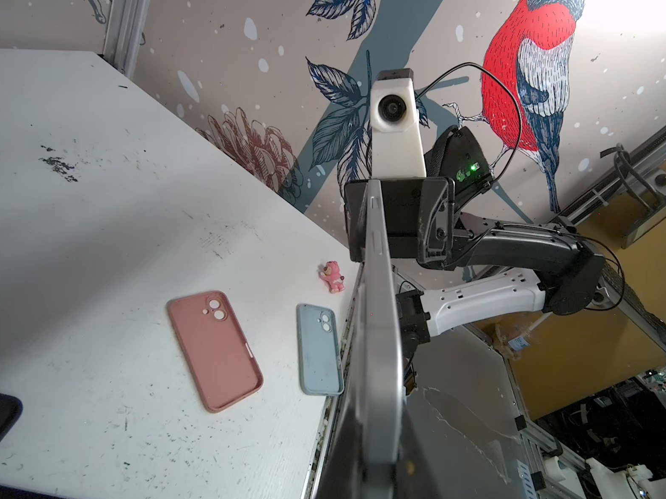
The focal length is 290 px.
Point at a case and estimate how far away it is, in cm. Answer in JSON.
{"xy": [228, 377], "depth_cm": 36.9}
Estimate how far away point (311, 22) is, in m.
0.557
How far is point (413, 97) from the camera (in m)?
0.222
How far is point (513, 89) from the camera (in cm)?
57.2
